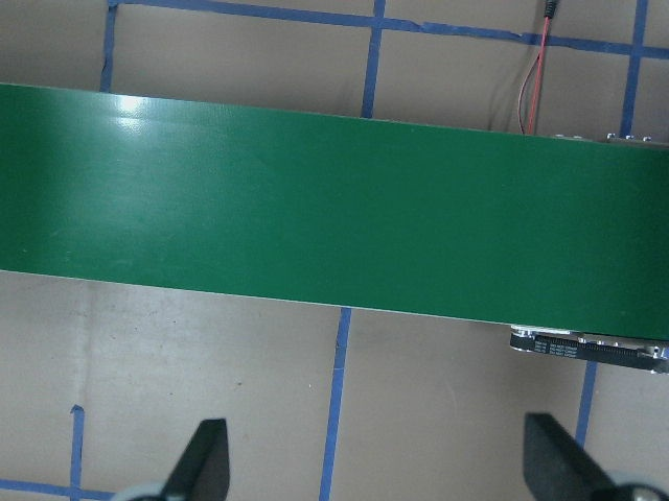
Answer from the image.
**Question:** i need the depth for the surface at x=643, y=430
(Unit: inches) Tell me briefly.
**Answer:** Estimated at 18.3 inches.

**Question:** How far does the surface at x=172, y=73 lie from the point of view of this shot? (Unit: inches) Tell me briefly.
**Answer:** Roughly 17.5 inches from the viewpoint.

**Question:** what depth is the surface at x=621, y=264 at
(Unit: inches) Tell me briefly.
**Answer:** 15.0 inches, roughly.

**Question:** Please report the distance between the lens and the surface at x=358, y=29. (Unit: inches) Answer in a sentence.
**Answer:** It's about 17.3 inches away.

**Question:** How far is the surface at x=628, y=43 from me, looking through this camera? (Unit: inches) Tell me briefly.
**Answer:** Close to 17.1 inches.

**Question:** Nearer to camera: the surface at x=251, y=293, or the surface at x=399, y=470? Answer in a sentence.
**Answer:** The surface at x=251, y=293 is in front.

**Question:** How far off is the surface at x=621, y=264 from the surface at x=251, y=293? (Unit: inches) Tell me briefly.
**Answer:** Roughly 11.5 inches in a straight line.

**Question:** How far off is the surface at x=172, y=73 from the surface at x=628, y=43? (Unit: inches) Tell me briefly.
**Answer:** About 16.3 inches.

